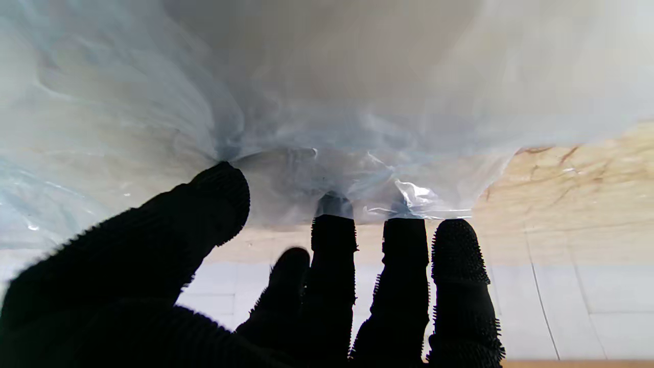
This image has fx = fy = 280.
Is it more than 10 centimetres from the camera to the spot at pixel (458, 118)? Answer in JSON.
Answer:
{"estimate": false}
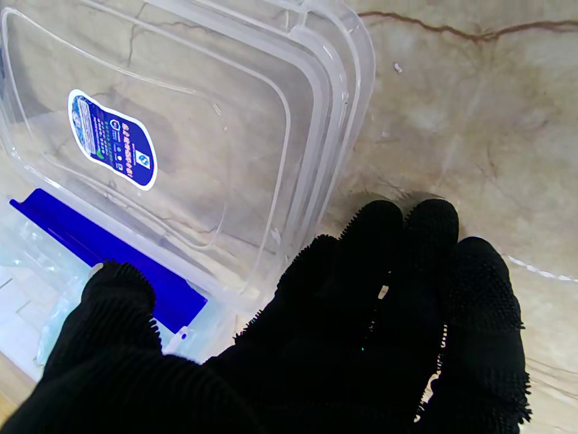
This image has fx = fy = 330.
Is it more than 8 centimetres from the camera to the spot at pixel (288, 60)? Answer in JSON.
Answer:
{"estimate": true}
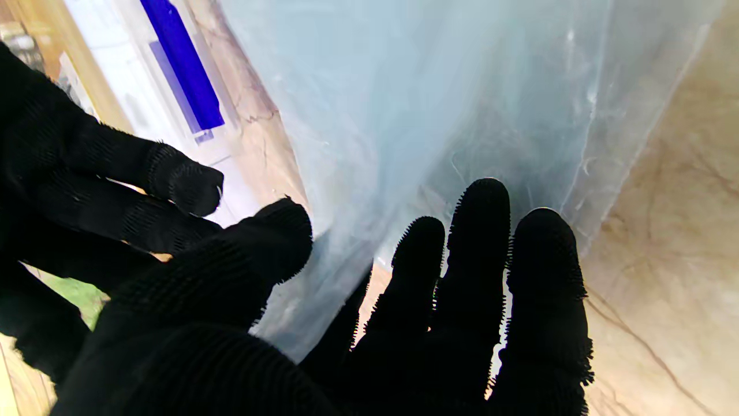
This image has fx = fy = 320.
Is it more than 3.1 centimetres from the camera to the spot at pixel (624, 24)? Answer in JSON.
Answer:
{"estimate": true}
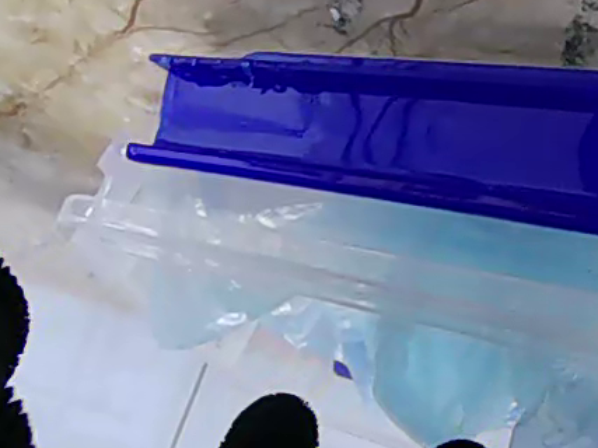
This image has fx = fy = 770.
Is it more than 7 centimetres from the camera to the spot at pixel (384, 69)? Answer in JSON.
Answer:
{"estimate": true}
